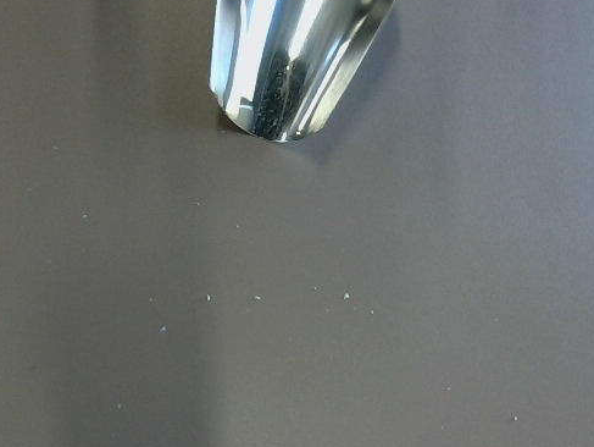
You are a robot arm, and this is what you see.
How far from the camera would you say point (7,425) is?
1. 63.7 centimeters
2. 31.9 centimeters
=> 2. 31.9 centimeters
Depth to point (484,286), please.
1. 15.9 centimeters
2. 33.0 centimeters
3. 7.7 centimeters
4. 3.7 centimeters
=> 2. 33.0 centimeters
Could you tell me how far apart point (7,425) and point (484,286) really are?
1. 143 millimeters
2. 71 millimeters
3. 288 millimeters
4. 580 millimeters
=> 3. 288 millimeters
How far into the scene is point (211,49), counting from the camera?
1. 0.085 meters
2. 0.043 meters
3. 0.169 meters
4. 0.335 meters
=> 4. 0.335 meters
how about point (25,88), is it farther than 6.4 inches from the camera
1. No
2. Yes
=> 2. Yes
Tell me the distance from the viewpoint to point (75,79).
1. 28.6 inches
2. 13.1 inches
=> 2. 13.1 inches
